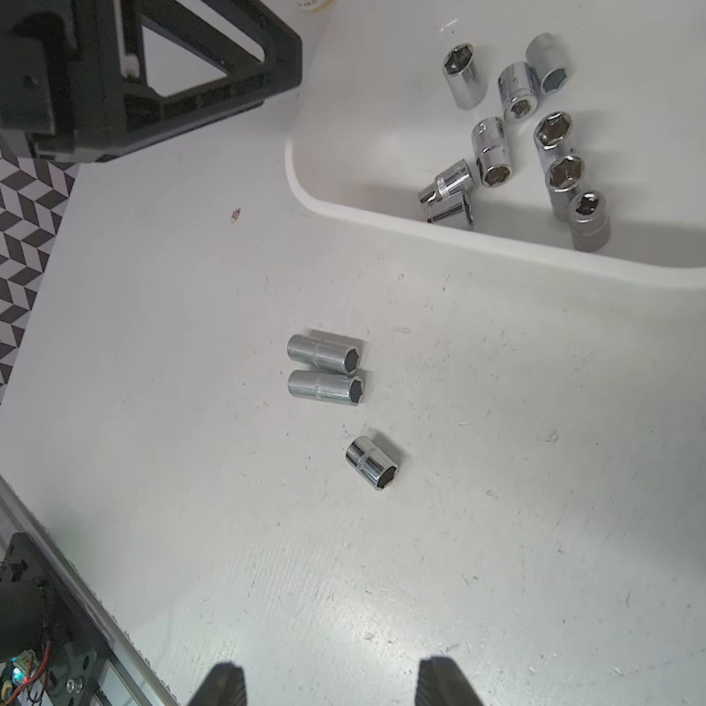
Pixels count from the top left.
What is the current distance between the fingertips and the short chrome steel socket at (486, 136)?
Something like 25.1 centimetres.
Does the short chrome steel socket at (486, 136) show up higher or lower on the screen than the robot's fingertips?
The short chrome steel socket at (486, 136) is higher in the photo.
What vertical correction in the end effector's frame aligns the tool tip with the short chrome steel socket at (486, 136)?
Move 9.6 centimetres up.
